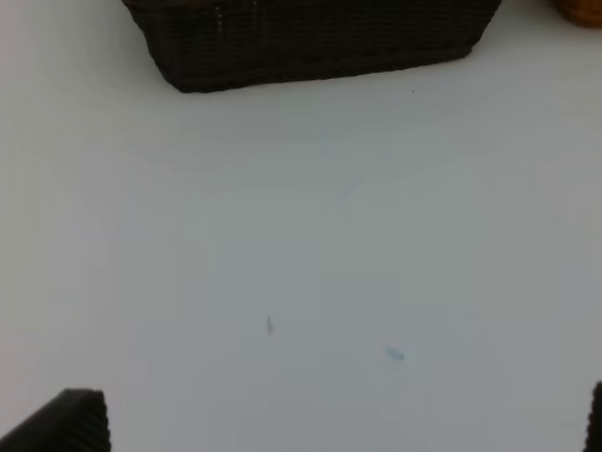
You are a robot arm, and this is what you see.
Q1. So how far away from us is the dark brown basket seen at <320, 26> in this picture? [centimeters] A rough figure will do. If it isn't there, say 'N/A'.
A1. roughly 40 cm

Q2. How far is point <282, 78> from point <406, 59>? [centimeters] A rough figure will do.
A2. roughly 8 cm

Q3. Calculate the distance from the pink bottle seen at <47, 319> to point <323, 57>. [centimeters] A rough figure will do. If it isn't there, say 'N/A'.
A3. N/A

